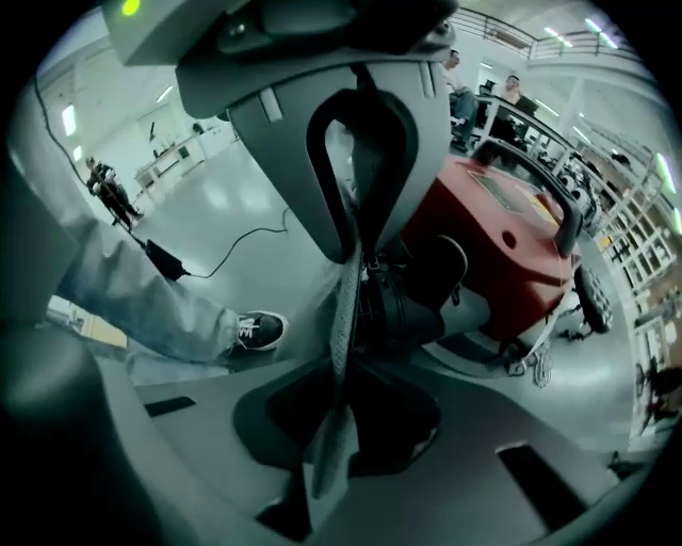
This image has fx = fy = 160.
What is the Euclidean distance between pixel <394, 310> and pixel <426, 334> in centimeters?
~3.2 cm

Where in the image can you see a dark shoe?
<256, 330>

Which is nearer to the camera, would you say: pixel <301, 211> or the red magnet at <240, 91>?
I can't answer that: there isn't a red magnet in the photo.

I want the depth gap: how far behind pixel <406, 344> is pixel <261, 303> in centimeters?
~38.2 cm

